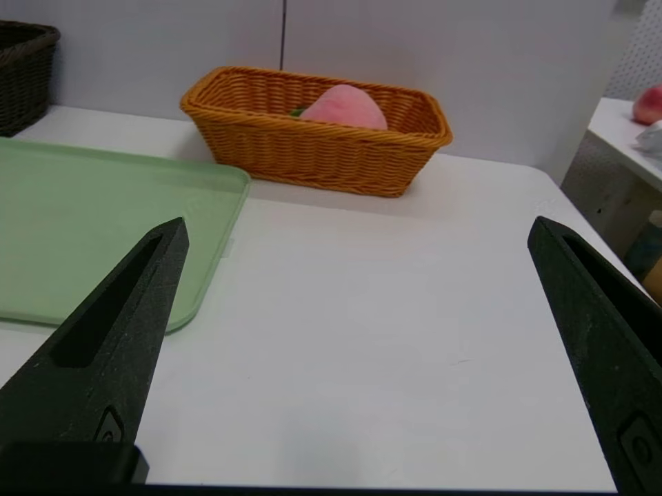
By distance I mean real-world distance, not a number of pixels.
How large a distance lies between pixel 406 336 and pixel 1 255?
1.083 ft

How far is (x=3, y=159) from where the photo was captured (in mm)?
481

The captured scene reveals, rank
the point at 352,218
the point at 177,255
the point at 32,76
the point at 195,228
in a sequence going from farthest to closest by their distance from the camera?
the point at 32,76
the point at 352,218
the point at 195,228
the point at 177,255

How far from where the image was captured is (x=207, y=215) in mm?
443

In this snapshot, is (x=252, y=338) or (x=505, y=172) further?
(x=505, y=172)

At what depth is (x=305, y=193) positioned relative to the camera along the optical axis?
0.511 meters

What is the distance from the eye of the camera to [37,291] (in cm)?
32.5

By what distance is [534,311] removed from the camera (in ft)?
1.280

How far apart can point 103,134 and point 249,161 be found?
22.5cm

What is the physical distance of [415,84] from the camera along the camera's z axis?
2.030 feet

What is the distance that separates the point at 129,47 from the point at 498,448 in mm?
647

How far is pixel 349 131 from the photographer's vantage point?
451mm

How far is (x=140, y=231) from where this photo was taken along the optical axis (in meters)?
0.403

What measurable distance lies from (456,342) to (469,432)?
0.079 meters

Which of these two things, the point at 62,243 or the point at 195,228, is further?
the point at 195,228

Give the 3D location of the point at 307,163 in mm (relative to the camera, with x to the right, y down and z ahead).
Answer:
(-26, -94, 501)

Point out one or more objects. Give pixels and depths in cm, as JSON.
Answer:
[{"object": "peach", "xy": [344, 107], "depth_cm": 49.4}]

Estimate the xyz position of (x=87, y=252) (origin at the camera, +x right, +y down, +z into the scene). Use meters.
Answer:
(-0.206, 0.004, 0.371)
